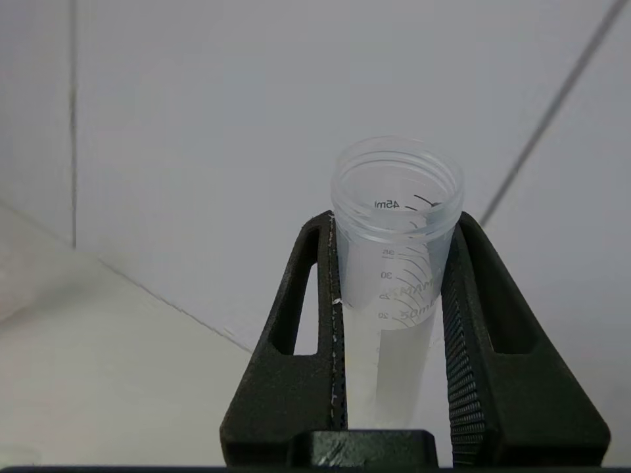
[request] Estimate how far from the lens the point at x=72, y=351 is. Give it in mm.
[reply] About 436mm.
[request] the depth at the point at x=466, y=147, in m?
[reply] Approximately 0.304m.
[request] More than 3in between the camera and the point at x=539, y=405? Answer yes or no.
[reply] yes
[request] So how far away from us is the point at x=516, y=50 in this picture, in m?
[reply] Somewhere near 0.267m.
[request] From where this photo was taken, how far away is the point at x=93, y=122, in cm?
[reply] The camera is 44.5cm from the point at x=93, y=122.
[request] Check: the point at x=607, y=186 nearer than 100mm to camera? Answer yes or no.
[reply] no
